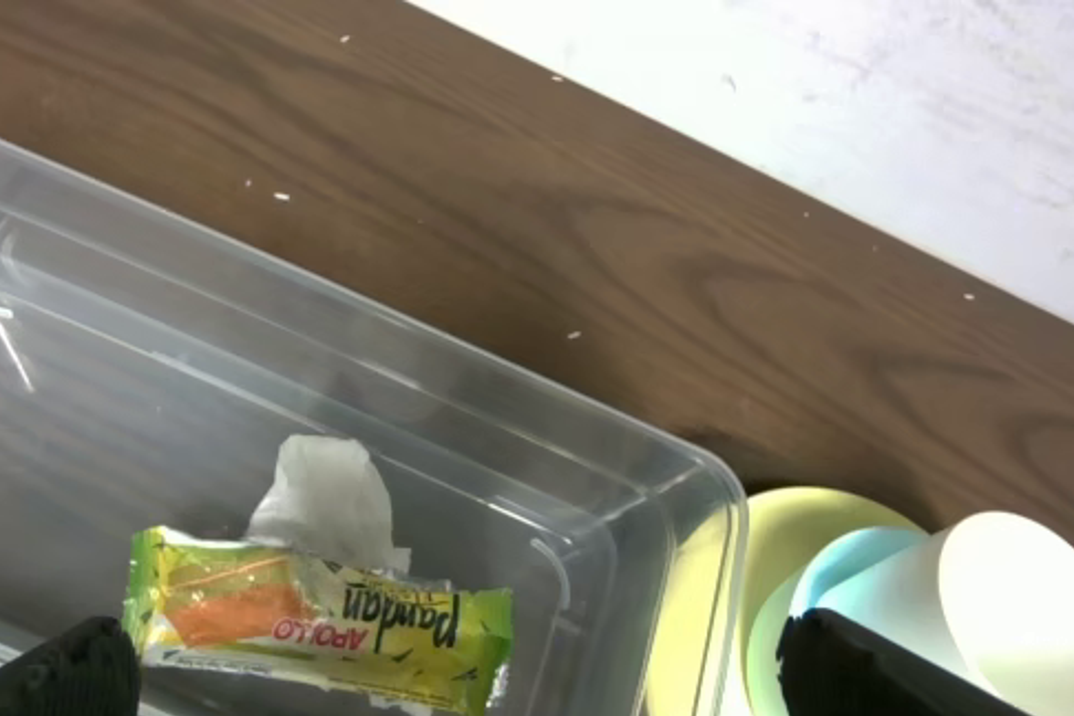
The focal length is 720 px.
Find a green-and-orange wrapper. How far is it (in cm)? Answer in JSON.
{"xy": [239, 606], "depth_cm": 24.2}
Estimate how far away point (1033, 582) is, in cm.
25.2
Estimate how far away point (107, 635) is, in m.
0.09
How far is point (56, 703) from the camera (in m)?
0.08
